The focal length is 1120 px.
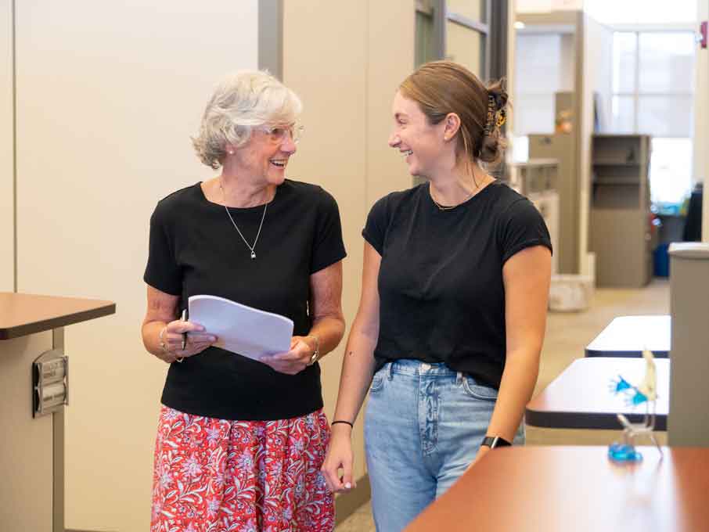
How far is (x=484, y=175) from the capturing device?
7.34 ft

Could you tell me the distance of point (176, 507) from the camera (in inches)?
93.0

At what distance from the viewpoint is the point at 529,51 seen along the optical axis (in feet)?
49.5

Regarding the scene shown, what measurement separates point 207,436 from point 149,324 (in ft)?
0.93

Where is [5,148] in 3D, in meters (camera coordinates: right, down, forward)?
(-1.20, -0.41, 3.85)

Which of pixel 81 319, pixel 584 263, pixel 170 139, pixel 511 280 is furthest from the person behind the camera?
pixel 584 263

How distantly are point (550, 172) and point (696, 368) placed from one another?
34.1 feet

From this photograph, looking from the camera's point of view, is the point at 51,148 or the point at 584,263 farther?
the point at 584,263

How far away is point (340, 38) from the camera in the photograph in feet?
13.4

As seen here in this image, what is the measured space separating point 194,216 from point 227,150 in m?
0.16

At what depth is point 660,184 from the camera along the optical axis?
17.1 metres

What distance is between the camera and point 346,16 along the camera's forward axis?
13.5ft

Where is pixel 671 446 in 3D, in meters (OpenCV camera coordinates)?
(0.53, 0.30, 1.88)

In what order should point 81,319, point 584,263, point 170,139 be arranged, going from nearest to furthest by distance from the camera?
1. point 81,319
2. point 170,139
3. point 584,263

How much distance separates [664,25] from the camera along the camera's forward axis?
1681 cm

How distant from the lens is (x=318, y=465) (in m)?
2.44

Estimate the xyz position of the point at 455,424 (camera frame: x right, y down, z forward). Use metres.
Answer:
(0.19, 0.30, 2.11)

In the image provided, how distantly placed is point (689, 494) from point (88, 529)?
2.81m

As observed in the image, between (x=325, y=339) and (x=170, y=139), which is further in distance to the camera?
(x=170, y=139)

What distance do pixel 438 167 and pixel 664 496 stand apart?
87 centimetres

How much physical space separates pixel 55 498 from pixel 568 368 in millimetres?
1316

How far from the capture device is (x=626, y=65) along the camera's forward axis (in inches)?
672

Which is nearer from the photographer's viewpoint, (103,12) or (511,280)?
(511,280)
